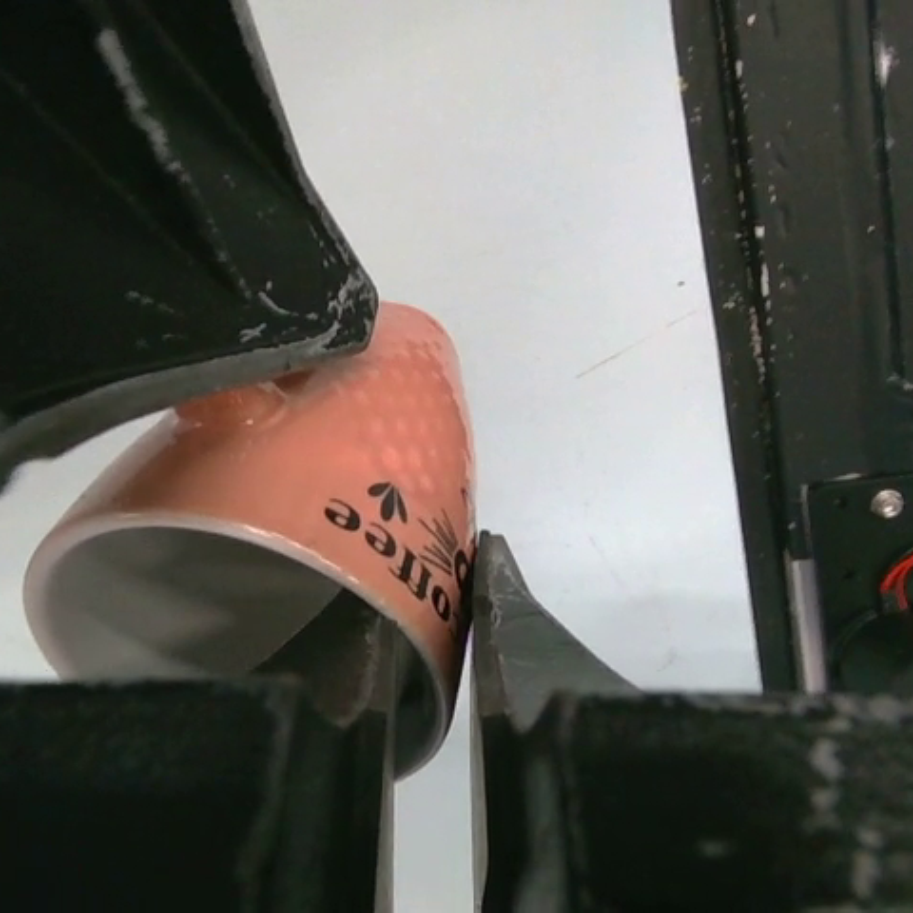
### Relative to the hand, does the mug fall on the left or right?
left

